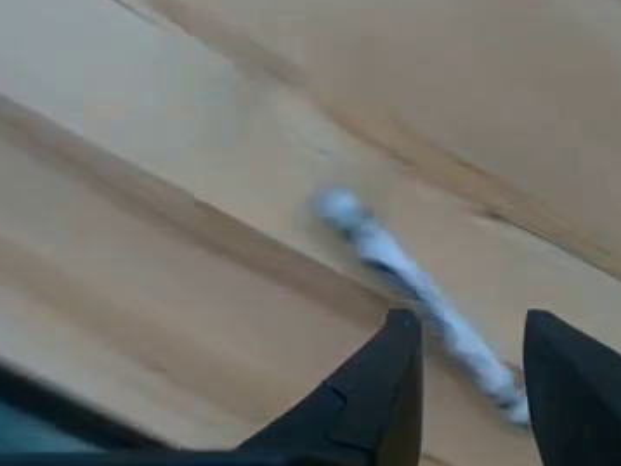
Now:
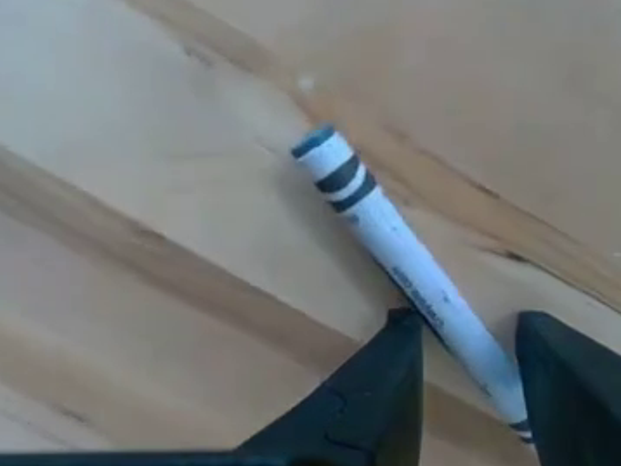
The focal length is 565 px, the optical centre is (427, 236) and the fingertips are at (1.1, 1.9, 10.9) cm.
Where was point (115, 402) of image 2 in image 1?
[188, 357]
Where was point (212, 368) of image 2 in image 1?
[262, 321]
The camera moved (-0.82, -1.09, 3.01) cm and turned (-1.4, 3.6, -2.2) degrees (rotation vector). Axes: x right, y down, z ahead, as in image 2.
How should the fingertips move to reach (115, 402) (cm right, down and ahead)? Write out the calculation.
Same point in image 1: (188, 357)
Lens distortion: small
Without the rotation = (188, 357) rotated by (1.4, -3.6, 2.2) degrees = (142, 336)
Parallax in y = 336 − 402 = -66 px
Pixels from centre = 336 − 236 = 100 px
Depth = (focal length × move down − pixels from centre × move ahead) / parallax = (565 × (-1.09) − 100 × 3.01) / (-66) = (-615.85 − 301) / (-66) = -916.85 / (-66) = 13.9 cm
Right of the camera = (x − centre x) × depth / focal length = (115 − 427) × 13.9 / 565 = -7.7 cm
Down from the camera = (y − centre y) × depth / focal length = (402 − 236) × 13.9 / 565 = 4.1 cm
From the fingertips = (right, down, depth) − fingertips = (-7.7, 4.1, 13.9) − (1.1, 1.9, 10.9) = (-8.8, 2.2, 3.0) cm
Is that point where the fingertips would close? no
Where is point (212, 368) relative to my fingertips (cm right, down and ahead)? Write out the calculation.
Same point in image 1: (262, 321)
Lens distortion: small
Without the rotation = (262, 321) rotated by (1.4, -3.6, 2.2) degrees = (220, 301)
Parallax in y = 301 − 368 = -67 px
Pixels from centre = 301 − 236 = 65 px
Depth = (focal length × move down − pixels from centre × move ahead) / parallax = (565 × (-1.09) − 65 × 3.01) / (-67) = (-615.85 − 195.65) / (-67) = -811.5 / (-67) = 12.1 cm
Right of the camera = (x − centre x) × depth / focal length = (212 − 427) × 12.1 / 565 = -4.6 cm
Down from the camera = (y − centre y) × depth / focal length = (368 − 236) × 12.1 / 565 = 2.8 cm
From the fingertips = (right, down, depth) − fingertips = (-4.6, 2.8, 12.1) − (1.1, 1.9, 10.9) = (-5.7, 0.9, 1.2) cm
Is that point where the fingertips would close? no
